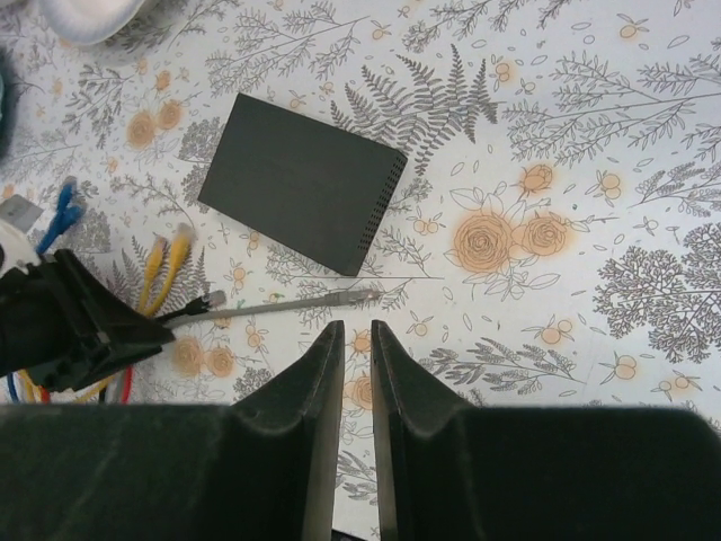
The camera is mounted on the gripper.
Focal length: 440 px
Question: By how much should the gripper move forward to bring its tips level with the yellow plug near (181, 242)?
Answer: That'd be 21.2 centimetres.

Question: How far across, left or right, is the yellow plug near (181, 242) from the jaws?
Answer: 17.0 centimetres to the left, more or less.

